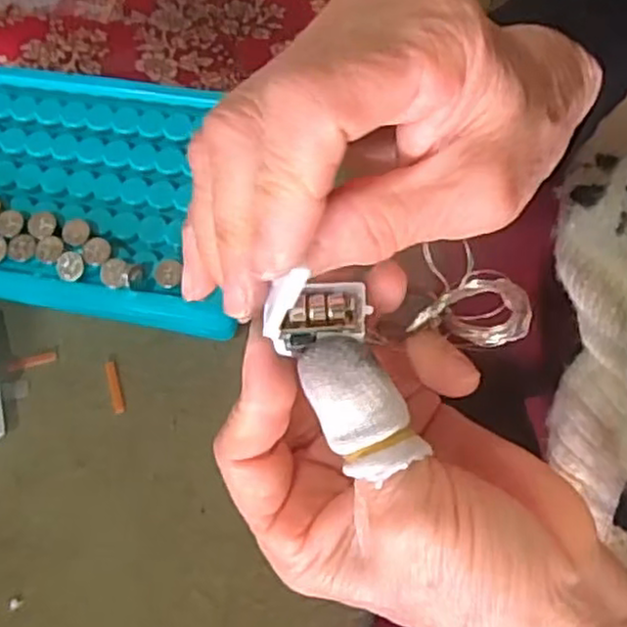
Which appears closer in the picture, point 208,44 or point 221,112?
point 221,112

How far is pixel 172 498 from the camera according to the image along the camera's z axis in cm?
28.1

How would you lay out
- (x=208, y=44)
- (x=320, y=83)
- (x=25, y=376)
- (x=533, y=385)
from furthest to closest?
(x=533, y=385)
(x=208, y=44)
(x=25, y=376)
(x=320, y=83)

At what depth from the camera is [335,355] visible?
188 mm

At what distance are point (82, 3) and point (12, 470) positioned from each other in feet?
0.739

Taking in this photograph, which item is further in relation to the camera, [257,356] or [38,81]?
[38,81]

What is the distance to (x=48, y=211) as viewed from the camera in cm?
28.1

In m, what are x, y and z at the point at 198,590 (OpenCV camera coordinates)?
(-0.045, 0.107, 0.273)

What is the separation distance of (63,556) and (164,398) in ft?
0.239

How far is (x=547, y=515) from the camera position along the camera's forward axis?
0.208 metres

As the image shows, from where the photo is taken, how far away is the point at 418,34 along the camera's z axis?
15.7 cm

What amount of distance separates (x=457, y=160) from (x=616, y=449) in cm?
16.9

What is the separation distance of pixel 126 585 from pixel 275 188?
0.613ft

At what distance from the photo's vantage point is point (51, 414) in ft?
0.959

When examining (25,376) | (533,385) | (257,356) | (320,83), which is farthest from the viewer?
(533,385)

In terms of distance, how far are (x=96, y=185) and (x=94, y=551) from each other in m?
0.148

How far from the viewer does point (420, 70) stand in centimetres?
15.7

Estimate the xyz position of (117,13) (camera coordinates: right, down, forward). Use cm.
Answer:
(-9.6, -14.7, 33.8)

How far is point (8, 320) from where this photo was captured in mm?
304

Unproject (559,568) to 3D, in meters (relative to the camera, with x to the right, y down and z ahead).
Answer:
(0.066, 0.069, 0.198)

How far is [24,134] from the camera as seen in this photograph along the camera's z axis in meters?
0.295

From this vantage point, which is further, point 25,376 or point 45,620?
point 25,376

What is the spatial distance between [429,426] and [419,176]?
88 millimetres
